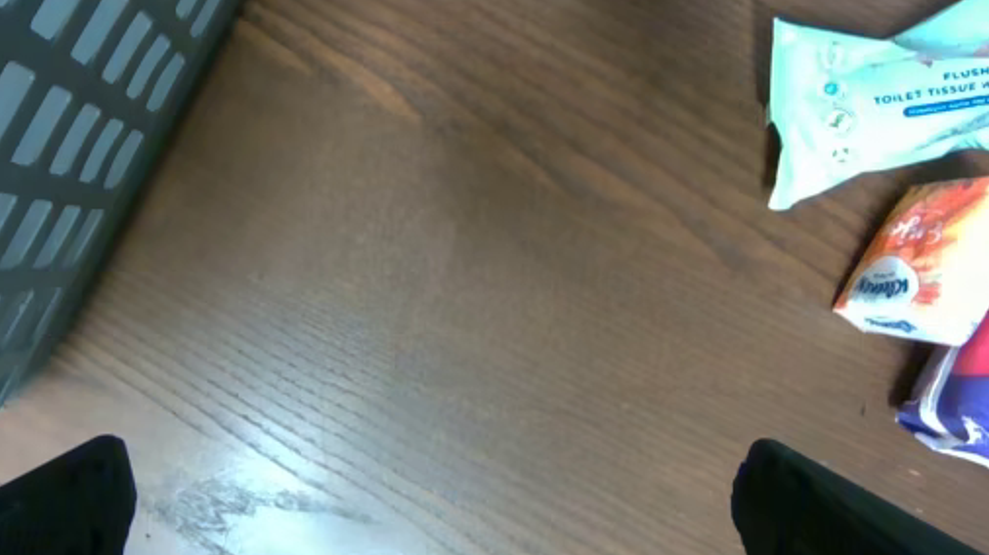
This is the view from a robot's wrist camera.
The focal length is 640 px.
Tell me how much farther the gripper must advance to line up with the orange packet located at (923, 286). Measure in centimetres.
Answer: Roughly 16 cm.
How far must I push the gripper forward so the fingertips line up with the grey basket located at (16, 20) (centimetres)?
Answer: About 10 cm.
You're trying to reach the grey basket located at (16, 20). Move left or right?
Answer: That's left.
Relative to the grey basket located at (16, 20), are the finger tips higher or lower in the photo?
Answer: The finger tips are lower in the photo.
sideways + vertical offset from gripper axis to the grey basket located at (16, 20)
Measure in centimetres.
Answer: It's 11 cm left and 5 cm up.
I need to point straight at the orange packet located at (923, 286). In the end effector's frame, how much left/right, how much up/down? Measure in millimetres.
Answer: Go 210 mm right and 59 mm down.
